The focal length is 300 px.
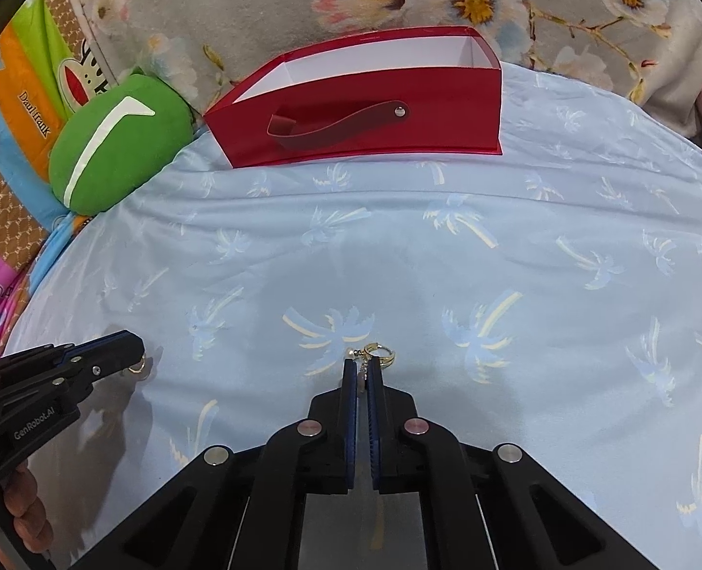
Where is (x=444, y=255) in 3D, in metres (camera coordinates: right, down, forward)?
(0.056, -0.018, 0.174)

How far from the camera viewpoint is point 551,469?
8.4 centimetres

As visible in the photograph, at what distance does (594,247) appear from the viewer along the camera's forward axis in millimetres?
153

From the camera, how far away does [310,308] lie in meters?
0.168

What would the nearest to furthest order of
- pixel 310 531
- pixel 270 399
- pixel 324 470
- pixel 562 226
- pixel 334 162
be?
1. pixel 324 470
2. pixel 310 531
3. pixel 270 399
4. pixel 562 226
5. pixel 334 162

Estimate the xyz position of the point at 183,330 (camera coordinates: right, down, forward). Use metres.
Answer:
(-0.112, 0.029, 0.177)

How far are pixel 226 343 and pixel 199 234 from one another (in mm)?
137

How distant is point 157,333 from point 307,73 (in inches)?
18.87

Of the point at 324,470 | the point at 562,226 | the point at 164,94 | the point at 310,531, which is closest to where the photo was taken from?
the point at 324,470

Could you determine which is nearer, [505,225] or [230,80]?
[505,225]

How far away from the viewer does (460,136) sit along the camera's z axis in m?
0.254

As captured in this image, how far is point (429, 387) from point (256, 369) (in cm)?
8.7

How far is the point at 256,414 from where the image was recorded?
0.426 feet

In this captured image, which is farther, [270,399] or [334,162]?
[334,162]

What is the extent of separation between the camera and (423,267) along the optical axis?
0.562 feet

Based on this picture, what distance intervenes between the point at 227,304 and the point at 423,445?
153 mm

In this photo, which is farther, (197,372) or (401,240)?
(401,240)

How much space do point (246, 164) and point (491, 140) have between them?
0.286 metres

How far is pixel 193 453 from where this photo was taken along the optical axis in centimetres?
12.0

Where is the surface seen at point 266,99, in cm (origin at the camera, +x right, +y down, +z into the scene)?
(-8.9, -19.2, 25.9)

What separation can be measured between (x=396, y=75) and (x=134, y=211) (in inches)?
15.94

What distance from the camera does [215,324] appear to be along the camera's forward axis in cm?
17.4

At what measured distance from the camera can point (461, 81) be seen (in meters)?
0.203
